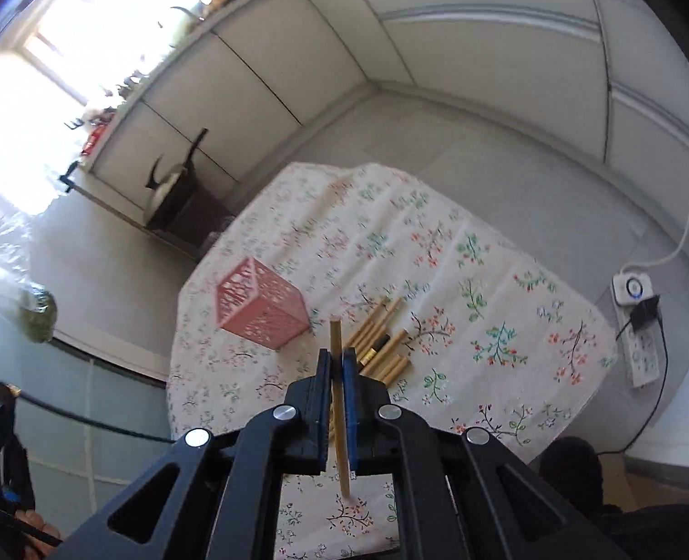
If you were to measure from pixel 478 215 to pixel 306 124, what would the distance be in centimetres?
95.3

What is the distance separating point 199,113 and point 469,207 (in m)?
1.093

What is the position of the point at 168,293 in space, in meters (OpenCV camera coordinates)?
(-0.664, 0.047, 0.914)

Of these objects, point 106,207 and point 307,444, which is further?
point 106,207

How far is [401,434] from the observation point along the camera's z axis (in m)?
0.064

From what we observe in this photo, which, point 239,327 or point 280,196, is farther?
point 280,196

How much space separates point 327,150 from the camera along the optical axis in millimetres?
1107

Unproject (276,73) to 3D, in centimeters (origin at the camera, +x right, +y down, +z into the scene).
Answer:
(-28.3, -89.2, 94.1)

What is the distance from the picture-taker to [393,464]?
60mm

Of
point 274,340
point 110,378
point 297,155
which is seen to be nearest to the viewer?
point 274,340

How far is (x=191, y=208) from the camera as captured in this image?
0.932 metres

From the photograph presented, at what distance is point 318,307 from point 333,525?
27.6 centimetres

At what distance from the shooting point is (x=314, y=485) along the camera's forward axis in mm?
252

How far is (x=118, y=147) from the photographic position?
2.675 ft

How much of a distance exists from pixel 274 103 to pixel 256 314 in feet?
3.664

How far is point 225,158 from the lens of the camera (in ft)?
3.651

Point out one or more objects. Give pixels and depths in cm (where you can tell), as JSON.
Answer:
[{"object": "pink basket", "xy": [260, 302], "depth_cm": 29.6}, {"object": "power strip", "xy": [644, 357]}]

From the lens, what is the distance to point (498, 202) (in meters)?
0.587
